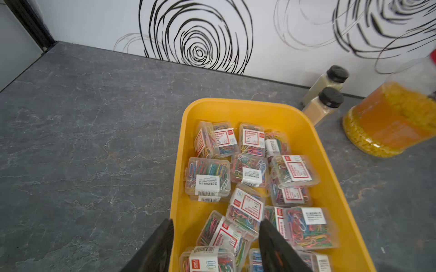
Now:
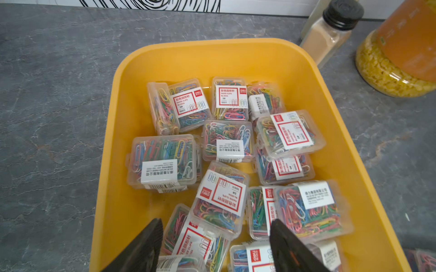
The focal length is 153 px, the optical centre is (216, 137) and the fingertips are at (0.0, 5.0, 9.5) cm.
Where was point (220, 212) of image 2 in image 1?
[246, 218]
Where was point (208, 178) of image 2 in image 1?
[237, 193]
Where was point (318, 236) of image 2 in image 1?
[314, 246]
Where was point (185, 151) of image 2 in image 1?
[223, 172]
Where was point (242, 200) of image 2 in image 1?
[261, 212]
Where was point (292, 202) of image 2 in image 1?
[297, 218]
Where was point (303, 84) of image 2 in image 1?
[304, 137]
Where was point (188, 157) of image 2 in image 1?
[224, 176]
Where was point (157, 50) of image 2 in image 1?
[209, 101]
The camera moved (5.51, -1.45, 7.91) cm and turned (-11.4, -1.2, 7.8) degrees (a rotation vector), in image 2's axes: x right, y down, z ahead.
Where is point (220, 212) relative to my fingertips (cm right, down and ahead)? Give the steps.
In image 1: (246, 218)
Lens distortion: small
With the camera's turn undone = (246, 218) rotated by (11.4, 1.2, -7.8) degrees = (255, 178)
Parallax in x = 255 − 220 = 35 px
Pixels from centre = 255 − 216 = 39 px
Depth = (focal length × move right − pixels from centre × move ahead) ÷ parallax = (153 × 5.51 − 39 × 7.91) ÷ 35 = (843.03 − 308.49) ÷ 35 = 534.54 ÷ 35 = 15.3 cm
Right of the camera ≈ 0.4 cm
Down from the camera ≈ 7.0 cm
From the fingertips = (right, down, depth) − fingertips = (0.4, 7.0, 15.3) − (0.0, 5.0, 9.5) = (0.4, 2.0, 5.8) cm
Would the fingertips close on that exact spot? no
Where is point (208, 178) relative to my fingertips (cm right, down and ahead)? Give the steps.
In image 1: (237, 193)
Lens distortion: small
With the camera's turn undone = (237, 193) rotated by (11.4, 1.2, -7.8) degrees = (244, 157)
Parallax in x = 244 − 208 = 36 px
Pixels from centre = 244 − 216 = 28 px
Depth = (focal length × move right − pixels from centre × move ahead) ÷ parallax = (153 × 5.51 − 28 × 7.91) ÷ 36 = (843.03 − 221.48) ÷ 36 = 621.55 ÷ 36 = 17.3 cm
Right of the camera ≈ -1.0 cm
Down from the camera ≈ 4.3 cm
From the fingertips = (right, down, depth) − fingertips = (-1.0, 4.3, 17.3) − (0.0, 5.0, 9.5) = (-1.0, -0.7, 7.8) cm
Would the fingertips close on that exact spot? no
